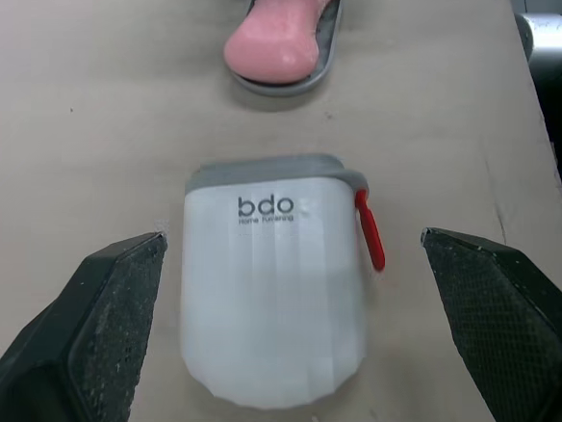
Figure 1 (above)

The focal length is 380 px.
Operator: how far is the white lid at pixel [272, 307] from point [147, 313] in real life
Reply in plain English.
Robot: The 3D distance between point [147, 313] and the white lid at pixel [272, 307] comes to 38 mm.
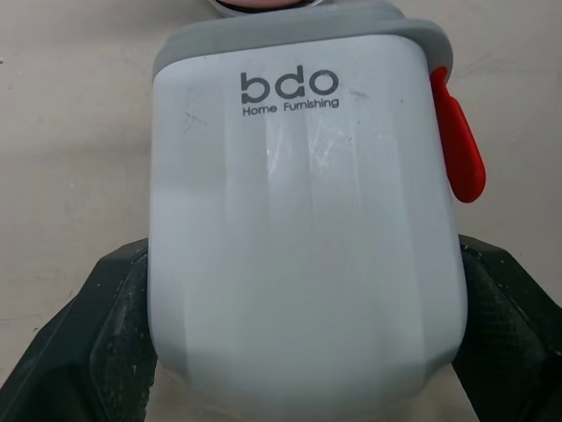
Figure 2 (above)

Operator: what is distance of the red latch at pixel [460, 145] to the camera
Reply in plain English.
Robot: Along the camera's viewing axis, the red latch at pixel [460, 145] is 85 mm out.
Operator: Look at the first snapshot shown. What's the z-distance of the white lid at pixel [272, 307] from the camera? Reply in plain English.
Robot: In camera coordinates, the white lid at pixel [272, 307] has a depth of 115 mm.
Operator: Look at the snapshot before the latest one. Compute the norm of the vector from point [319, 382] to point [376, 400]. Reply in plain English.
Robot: Measured in 3D, the distance from point [319, 382] to point [376, 400] is 31 mm.
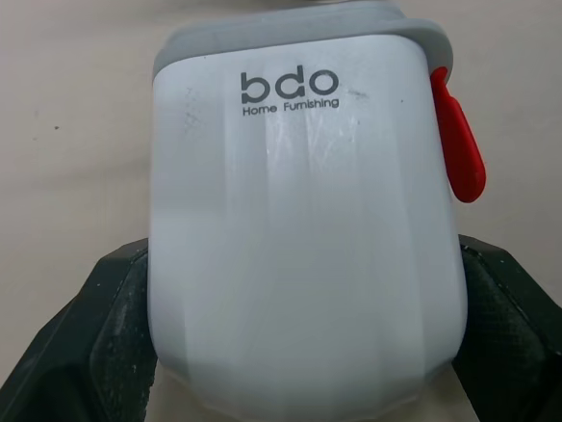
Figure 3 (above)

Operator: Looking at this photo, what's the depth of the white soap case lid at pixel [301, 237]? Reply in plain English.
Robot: The white soap case lid at pixel [301, 237] is at a depth of 66 mm.
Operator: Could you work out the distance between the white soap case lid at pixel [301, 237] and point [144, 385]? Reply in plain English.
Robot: The white soap case lid at pixel [301, 237] and point [144, 385] sit about 43 mm from each other.
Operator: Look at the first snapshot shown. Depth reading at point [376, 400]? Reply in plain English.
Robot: The camera is separated from point [376, 400] by 127 mm.
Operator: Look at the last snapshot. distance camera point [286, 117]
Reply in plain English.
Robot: Seen from the camera, point [286, 117] lies at a depth of 74 mm.
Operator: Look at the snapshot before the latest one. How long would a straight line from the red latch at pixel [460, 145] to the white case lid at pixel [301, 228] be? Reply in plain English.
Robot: A string stretched from the red latch at pixel [460, 145] to the white case lid at pixel [301, 228] would measure 45 mm.
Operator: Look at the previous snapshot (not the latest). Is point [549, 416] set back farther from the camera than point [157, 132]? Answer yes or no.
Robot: no
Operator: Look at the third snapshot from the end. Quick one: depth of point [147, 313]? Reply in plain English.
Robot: The distance from the camera to point [147, 313] is 94 mm.
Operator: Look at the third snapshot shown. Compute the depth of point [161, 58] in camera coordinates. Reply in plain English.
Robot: From the look of it, point [161, 58] is 85 mm from the camera.
